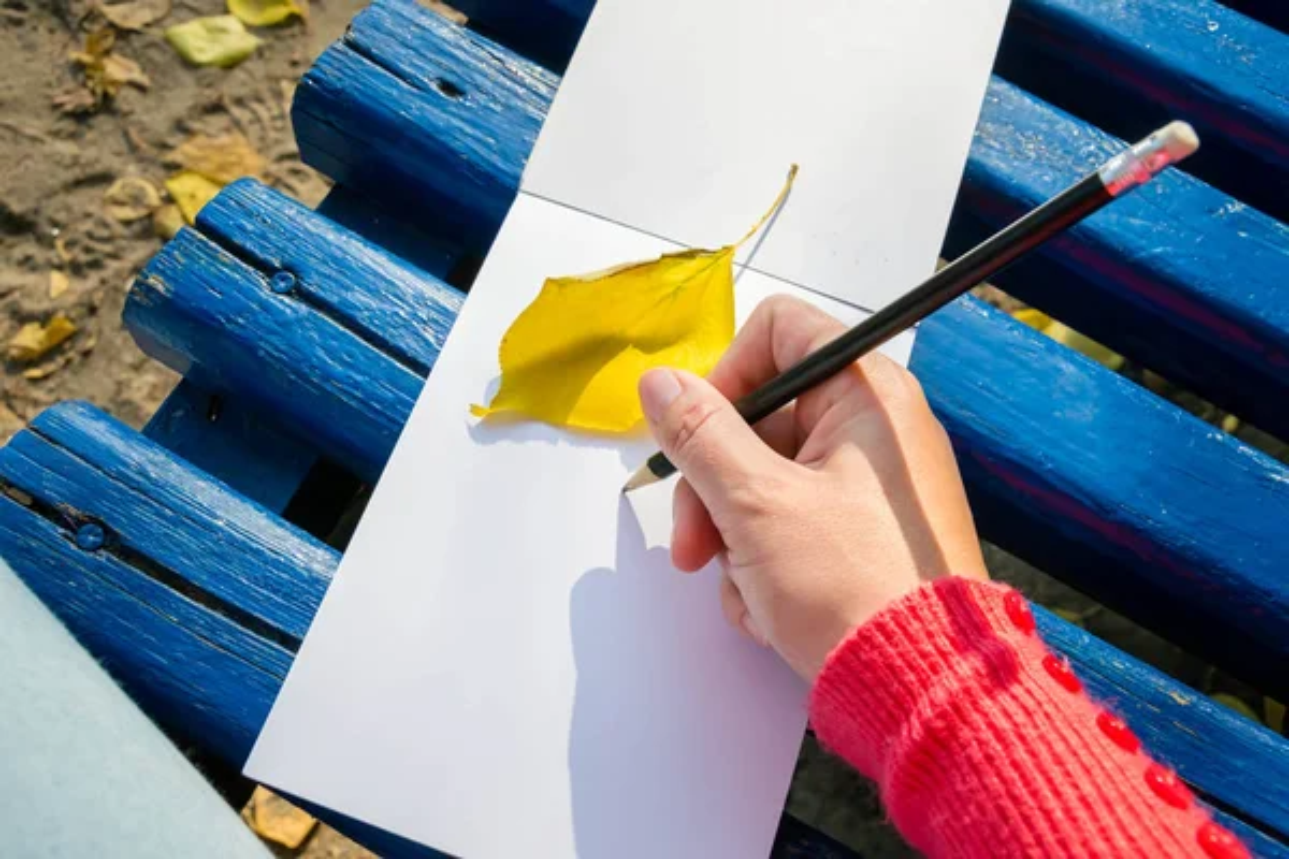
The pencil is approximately 0.7 centimeters in width.
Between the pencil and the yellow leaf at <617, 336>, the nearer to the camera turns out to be the pencil.
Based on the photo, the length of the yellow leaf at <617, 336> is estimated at 12.1 centimeters.
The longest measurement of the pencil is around 16.7 centimeters.
